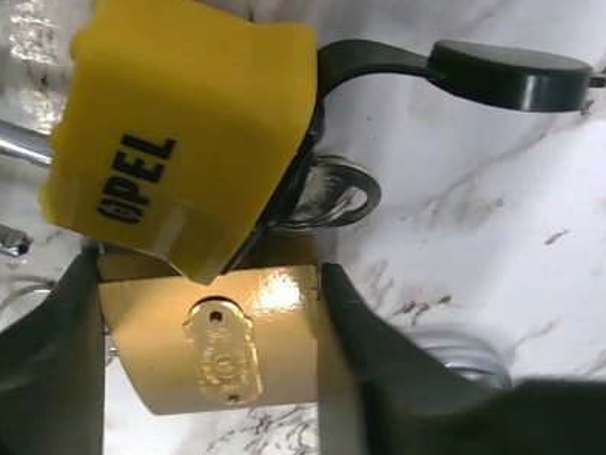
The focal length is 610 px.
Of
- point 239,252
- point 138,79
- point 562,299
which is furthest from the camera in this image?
point 562,299

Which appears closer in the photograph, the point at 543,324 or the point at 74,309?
the point at 74,309

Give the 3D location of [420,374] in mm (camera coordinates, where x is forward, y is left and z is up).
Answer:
(83, -15, -19)

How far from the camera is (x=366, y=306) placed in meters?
0.112

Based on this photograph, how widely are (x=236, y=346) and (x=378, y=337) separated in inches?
2.17

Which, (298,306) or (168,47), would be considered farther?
(298,306)

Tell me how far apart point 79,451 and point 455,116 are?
0.094 meters

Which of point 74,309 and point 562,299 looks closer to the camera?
point 74,309

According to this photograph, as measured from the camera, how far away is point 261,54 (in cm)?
8.6

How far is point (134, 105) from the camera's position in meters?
0.082

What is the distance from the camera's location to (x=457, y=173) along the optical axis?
13.7 cm

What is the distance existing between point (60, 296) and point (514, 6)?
98 millimetres

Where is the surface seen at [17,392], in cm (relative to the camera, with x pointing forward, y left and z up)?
(6.9, 3.4, -2.0)

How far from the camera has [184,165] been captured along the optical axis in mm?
89

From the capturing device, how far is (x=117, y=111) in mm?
82

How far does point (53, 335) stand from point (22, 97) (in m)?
0.046

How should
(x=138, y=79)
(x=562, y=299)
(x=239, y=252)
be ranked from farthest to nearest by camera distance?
(x=562, y=299) > (x=239, y=252) > (x=138, y=79)

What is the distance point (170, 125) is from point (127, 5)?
1.8 centimetres

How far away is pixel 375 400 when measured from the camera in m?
0.078

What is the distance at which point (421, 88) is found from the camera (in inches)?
4.70

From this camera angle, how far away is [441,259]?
0.159 metres

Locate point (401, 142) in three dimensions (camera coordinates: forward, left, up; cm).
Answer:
(12.9, -2.0, 1.8)
